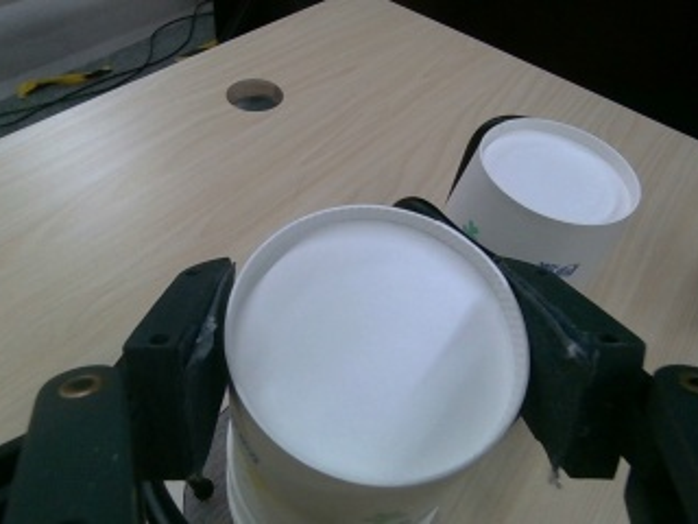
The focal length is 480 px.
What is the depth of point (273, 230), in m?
0.314
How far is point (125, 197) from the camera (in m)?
0.324
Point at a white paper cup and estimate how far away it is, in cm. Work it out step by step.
Location: (378, 343)
Edges: (227, 364), (526, 364)
Size in pixels = 526 - 227 = 299 px
True size ~ 4.9 cm
Depth = focal length * true size / size in pixels = 480 * 4.9 / 299 = 7.9 cm
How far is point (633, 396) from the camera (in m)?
0.068
